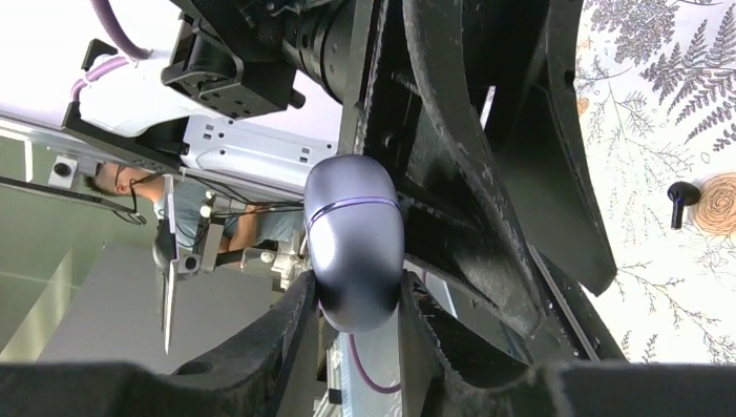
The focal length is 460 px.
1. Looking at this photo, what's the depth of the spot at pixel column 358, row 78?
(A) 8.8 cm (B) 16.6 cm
(B) 16.6 cm
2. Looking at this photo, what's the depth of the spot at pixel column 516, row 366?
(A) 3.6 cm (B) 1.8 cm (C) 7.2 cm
(C) 7.2 cm
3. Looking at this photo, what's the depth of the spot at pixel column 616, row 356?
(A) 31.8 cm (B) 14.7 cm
(A) 31.8 cm
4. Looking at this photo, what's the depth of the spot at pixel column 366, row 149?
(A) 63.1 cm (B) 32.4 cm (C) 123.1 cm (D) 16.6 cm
(D) 16.6 cm
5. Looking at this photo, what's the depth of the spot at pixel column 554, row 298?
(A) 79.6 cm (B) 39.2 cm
(B) 39.2 cm
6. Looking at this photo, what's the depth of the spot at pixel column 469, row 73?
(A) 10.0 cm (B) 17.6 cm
(B) 17.6 cm
